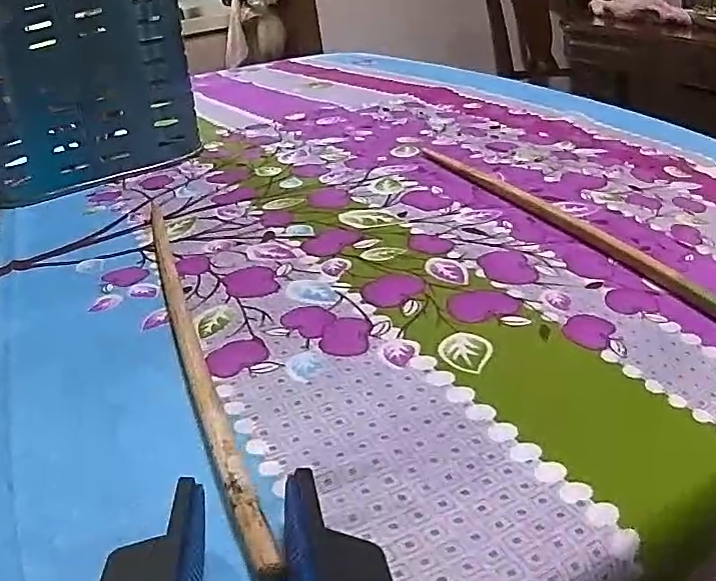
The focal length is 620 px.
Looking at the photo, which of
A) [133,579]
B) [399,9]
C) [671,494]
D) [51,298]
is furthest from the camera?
[399,9]

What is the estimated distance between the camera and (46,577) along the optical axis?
11.1cm

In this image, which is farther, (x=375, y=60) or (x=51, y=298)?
(x=375, y=60)

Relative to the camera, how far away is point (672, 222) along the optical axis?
0.848 ft

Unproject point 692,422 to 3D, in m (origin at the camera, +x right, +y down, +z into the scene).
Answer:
(0.091, 0.033, 0.146)

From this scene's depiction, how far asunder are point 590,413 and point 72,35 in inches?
13.34

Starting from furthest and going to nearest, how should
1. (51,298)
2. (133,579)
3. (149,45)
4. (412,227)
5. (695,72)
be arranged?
(695,72), (149,45), (412,227), (51,298), (133,579)

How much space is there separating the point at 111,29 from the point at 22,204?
125 mm

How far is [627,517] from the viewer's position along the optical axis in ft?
0.397

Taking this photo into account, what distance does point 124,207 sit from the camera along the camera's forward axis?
317 millimetres

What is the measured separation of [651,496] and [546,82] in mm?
2131

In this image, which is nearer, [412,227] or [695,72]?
[412,227]

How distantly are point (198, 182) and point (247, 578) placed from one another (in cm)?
27.0

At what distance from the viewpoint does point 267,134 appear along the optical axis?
0.432 meters

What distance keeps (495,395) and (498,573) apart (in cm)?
5.8

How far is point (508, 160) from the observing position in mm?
342

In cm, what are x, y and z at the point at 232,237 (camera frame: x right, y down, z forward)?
(-5.5, -2.4, 26.7)

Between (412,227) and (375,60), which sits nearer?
(412,227)

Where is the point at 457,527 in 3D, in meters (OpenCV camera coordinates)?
(0.022, 0.050, 0.124)

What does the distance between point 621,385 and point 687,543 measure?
0.167 ft

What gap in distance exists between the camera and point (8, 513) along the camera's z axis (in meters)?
0.127

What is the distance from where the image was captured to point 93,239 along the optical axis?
282 millimetres

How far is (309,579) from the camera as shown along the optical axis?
0.086m
